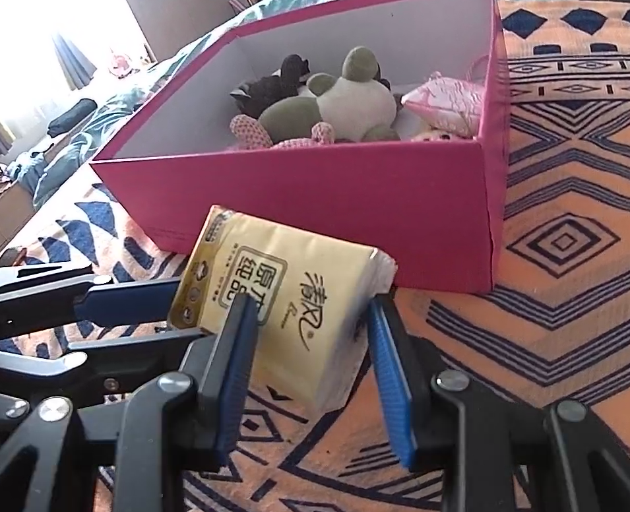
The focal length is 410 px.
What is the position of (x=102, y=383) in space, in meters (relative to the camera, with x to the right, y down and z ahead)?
(-0.067, 0.042, 0.113)

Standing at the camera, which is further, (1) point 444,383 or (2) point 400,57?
(2) point 400,57

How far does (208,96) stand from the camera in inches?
15.31

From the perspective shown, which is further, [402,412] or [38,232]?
[38,232]

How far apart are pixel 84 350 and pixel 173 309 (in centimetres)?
4.3

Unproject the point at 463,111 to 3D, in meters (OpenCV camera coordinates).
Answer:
(0.097, -0.092, 0.240)

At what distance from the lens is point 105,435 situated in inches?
2.74

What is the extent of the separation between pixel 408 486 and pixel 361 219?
0.135 metres

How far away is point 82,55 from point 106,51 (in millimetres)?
189

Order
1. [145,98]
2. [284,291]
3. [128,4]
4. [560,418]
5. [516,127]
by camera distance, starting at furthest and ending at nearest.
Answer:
1. [128,4]
2. [145,98]
3. [516,127]
4. [284,291]
5. [560,418]

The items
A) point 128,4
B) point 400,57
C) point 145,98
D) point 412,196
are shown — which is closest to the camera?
point 412,196

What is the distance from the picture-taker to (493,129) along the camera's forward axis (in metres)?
0.171

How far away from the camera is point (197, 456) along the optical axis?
71 millimetres

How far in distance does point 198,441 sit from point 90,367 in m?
0.061

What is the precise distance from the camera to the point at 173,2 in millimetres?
2200

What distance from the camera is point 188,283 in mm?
150

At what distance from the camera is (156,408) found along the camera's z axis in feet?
0.239

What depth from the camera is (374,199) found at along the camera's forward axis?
186 mm

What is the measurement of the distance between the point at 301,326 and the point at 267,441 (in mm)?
119

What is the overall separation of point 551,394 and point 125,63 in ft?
9.282

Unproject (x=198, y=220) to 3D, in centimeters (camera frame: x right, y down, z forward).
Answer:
(-8.1, -2.4, 27.4)

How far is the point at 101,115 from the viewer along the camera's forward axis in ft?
3.562

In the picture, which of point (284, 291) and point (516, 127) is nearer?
point (284, 291)
